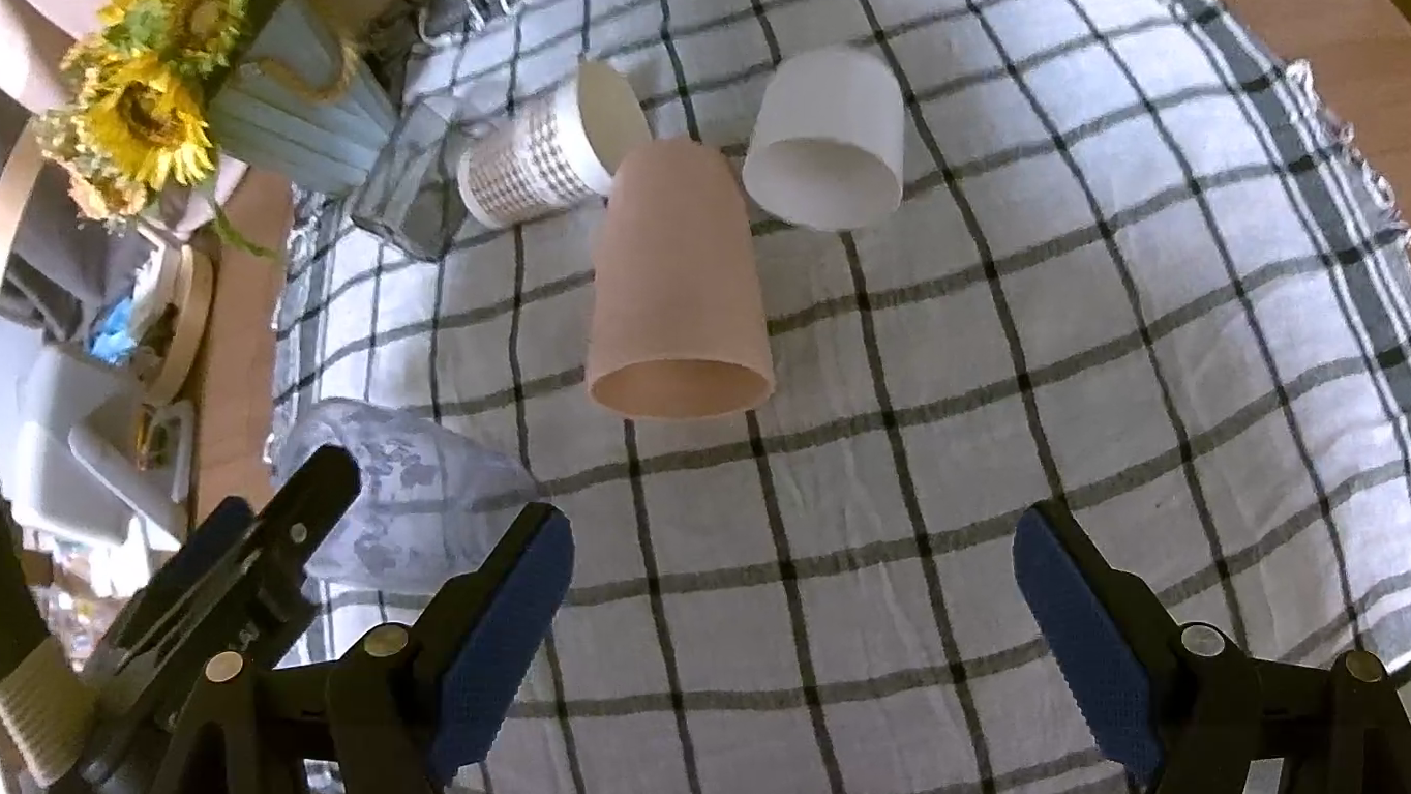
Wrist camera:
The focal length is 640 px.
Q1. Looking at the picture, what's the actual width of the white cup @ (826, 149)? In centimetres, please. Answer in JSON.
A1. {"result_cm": 6.2}

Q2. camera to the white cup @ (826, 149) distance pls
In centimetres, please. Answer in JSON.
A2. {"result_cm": 24.9}

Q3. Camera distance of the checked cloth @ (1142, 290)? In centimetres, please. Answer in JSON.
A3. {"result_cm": 24.9}

